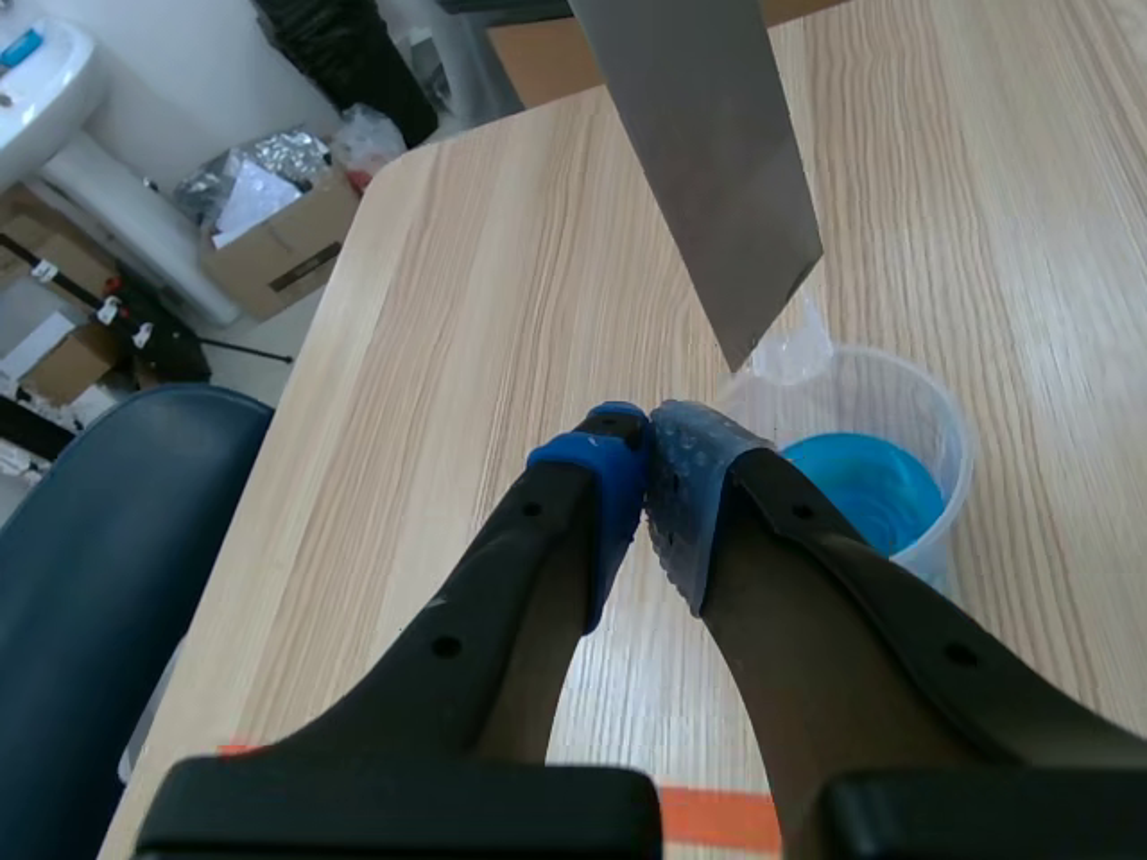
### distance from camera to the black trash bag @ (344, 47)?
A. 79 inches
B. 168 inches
A

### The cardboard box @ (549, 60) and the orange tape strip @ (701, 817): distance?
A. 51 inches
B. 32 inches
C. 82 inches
B

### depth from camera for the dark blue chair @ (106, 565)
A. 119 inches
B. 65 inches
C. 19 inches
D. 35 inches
C

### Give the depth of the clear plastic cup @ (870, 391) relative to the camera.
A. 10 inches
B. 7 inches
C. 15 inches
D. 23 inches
A

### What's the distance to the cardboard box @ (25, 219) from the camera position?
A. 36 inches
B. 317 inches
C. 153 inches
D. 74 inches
D

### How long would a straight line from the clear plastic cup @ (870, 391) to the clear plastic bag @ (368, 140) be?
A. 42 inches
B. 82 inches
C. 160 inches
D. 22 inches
B

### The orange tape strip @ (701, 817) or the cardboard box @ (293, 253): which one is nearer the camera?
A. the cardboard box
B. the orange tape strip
B

